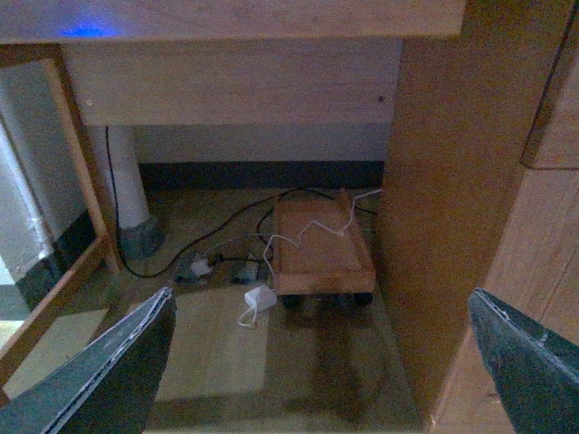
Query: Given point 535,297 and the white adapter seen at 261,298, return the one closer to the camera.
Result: Point 535,297.
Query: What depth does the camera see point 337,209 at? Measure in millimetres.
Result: About 1200 mm.
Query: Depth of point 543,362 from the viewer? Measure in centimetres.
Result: About 7.5 cm.
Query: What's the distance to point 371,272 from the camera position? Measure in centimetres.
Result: About 87.3 cm.
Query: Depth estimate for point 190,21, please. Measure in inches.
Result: About 10.9 in.
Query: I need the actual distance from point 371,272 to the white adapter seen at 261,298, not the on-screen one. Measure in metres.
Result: About 0.275 m.
